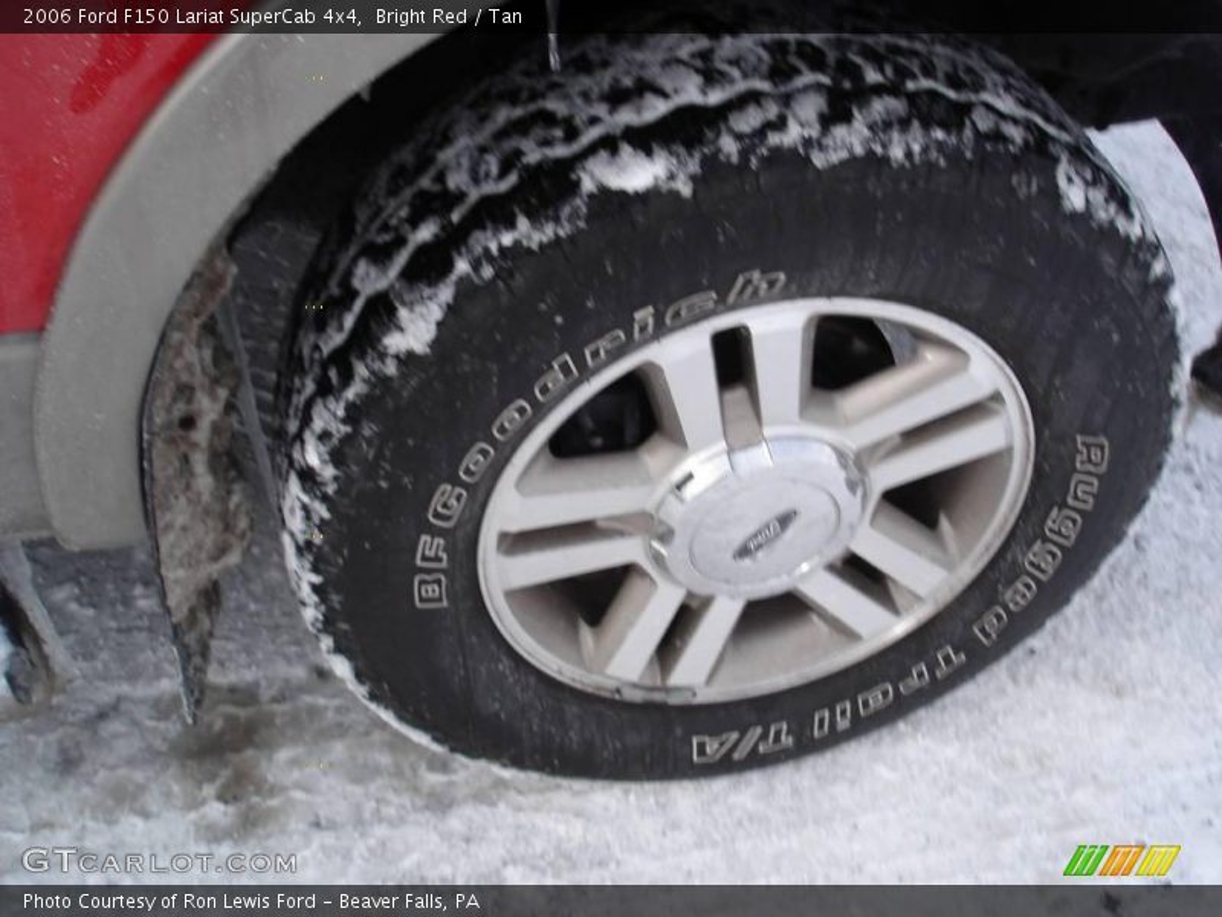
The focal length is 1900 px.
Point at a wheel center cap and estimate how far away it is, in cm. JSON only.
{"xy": [758, 517], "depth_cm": 164.5}
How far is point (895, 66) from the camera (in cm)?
151.9
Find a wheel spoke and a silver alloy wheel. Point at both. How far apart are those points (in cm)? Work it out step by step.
Wheel spoke: at (578, 491), depth ≈ 159.9 cm
Silver alloy wheel: at (758, 505), depth ≈ 163.2 cm
Offset in the image plane ≈ 15.5 cm
Depth offset = 163.2 − 159.9 = 3.3 cm
Straight-line distance = √(offset in the image plane² + depth offset²) = √(15.5² + 3.3²) = 15.8 cm
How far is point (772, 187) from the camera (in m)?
1.47
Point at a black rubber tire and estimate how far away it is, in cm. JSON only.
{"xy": [712, 213], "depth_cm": 146.8}
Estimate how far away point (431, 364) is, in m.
1.49
